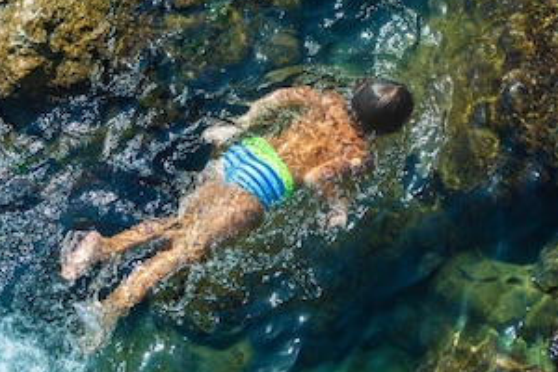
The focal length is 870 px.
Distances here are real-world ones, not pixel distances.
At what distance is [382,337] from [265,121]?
1.60 metres

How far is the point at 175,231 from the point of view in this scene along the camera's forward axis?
553cm

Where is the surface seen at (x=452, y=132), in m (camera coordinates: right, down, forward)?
(1.12, -0.34, 5.57)

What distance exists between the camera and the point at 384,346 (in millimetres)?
5392

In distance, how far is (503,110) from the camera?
5462mm

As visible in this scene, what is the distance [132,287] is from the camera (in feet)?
17.5

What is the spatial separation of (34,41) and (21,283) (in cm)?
152

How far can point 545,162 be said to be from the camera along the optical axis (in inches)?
212

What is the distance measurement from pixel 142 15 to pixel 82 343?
213 centimetres

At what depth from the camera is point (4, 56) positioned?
540 cm

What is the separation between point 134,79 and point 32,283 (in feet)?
4.79

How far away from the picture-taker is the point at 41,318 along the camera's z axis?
543 centimetres

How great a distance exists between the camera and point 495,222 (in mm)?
5469

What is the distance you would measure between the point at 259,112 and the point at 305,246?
101 cm

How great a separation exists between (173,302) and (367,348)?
1226 mm

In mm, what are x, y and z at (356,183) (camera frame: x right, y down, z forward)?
(492, -19, 5538)

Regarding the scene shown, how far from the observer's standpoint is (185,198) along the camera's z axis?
567 centimetres

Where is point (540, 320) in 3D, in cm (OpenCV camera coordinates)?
(155, 80, 516)
